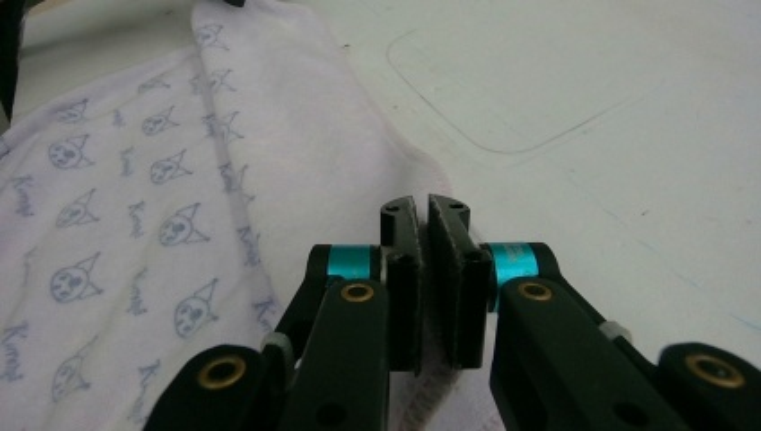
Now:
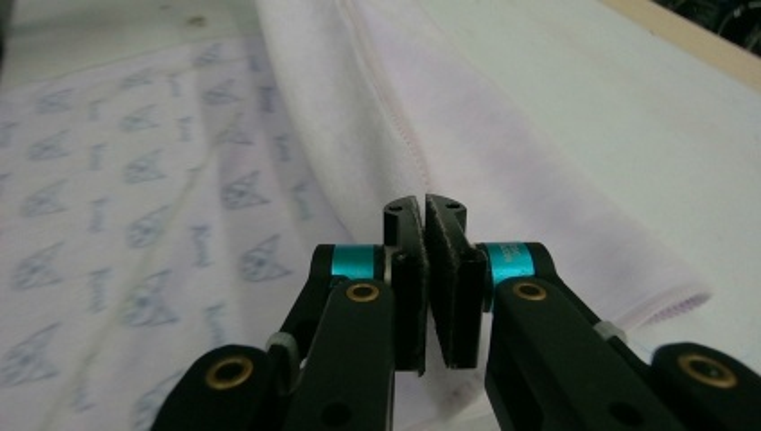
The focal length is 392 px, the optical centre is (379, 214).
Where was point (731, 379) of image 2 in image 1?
on the gripper
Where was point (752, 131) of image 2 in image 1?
out of view
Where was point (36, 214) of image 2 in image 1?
[66, 230]
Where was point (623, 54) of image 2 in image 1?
[670, 0]
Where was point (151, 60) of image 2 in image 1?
[165, 64]
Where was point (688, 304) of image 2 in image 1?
out of view
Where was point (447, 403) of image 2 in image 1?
hidden
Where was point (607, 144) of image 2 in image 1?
[667, 97]
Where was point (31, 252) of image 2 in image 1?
[64, 268]
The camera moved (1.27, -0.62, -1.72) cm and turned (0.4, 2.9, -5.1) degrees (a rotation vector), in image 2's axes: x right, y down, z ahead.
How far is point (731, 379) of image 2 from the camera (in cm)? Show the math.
In image 1: it moves with the camera, so can't triangulate
Estimated depth ≈ 5.1 cm
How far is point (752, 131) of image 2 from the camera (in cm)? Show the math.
In image 1: out of view, so can't triangulate
Estimated depth ≈ 24.4 cm
